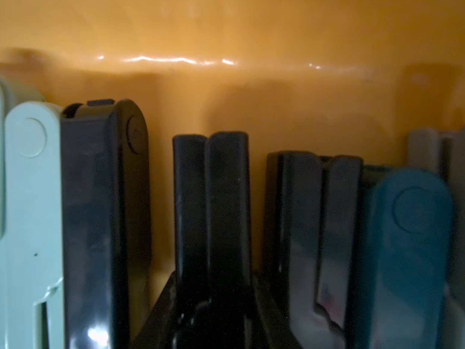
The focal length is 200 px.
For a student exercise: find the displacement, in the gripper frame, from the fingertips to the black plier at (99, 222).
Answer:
It needs 47mm left, 33mm up and 0mm back.
